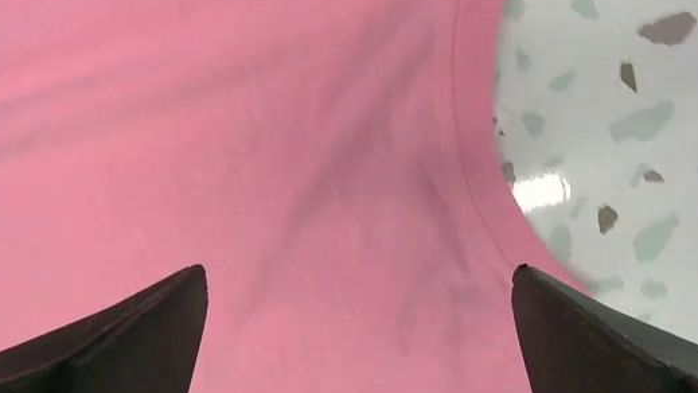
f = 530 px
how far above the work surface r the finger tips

About 3.5 inches.

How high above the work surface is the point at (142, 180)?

About 0.0 inches.

